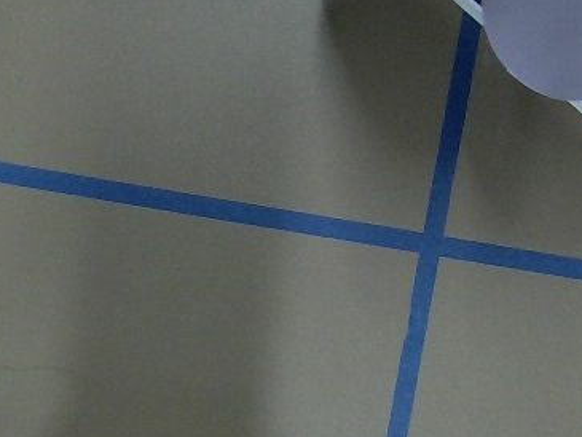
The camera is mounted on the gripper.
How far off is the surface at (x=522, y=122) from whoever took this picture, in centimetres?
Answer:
35.1 centimetres
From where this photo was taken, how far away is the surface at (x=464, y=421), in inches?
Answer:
13.7 inches
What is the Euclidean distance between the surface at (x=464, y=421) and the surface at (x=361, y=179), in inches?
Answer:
5.0 inches
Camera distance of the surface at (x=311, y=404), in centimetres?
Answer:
35.5 centimetres
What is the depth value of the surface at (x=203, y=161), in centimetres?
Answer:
36.2 centimetres
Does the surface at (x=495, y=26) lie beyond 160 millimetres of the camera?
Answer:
yes
